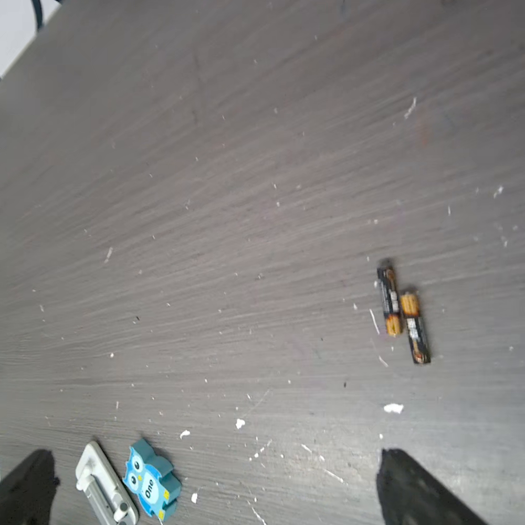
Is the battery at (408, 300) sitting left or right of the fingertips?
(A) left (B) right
B
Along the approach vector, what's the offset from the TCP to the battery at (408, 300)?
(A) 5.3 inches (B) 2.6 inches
A
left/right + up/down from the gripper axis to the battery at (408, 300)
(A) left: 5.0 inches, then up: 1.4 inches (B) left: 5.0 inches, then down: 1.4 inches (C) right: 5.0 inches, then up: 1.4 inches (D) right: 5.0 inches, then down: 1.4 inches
D
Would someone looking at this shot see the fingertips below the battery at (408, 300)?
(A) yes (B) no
A
